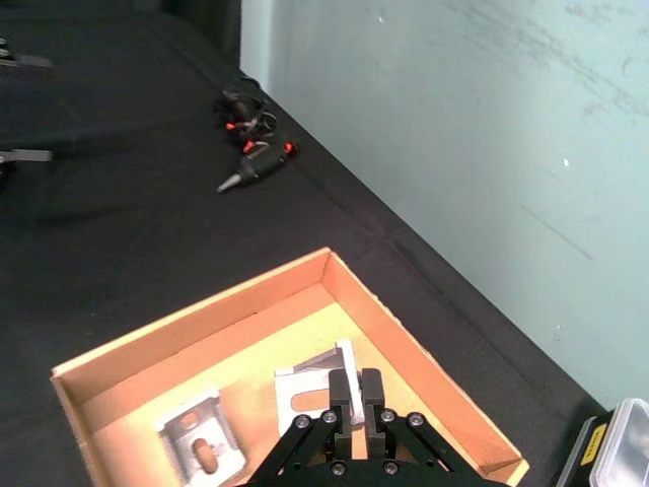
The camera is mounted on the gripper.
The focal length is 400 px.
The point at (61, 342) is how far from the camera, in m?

I'd estimate 0.265 meters.

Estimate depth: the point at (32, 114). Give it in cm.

I'd estimate 41.2 centimeters.

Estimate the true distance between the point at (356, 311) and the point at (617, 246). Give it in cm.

Approximately 41.6 centimeters.

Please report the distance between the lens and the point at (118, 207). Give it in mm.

About 356 millimeters from the camera.

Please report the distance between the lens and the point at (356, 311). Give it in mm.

325 millimeters or so.

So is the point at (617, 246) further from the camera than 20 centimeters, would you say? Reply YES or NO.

YES

